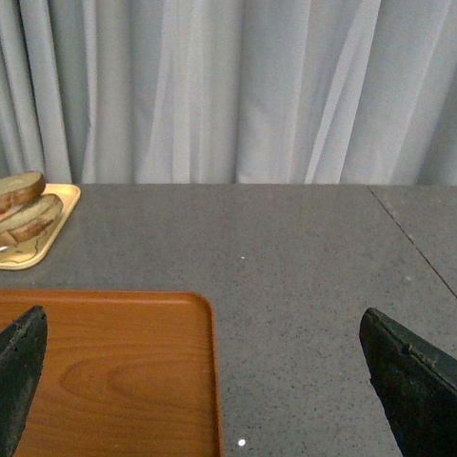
In the wrist camera image, what side-to-side and up-down translation aligns the tool tip with the wooden tray near column 129, row 387? (Unit: mm)
left 48 millimeters and down 227 millimeters
Distance the end effector must still advance to come level with the wooden tray near column 129, row 387? (Unit: mm)
153 millimeters
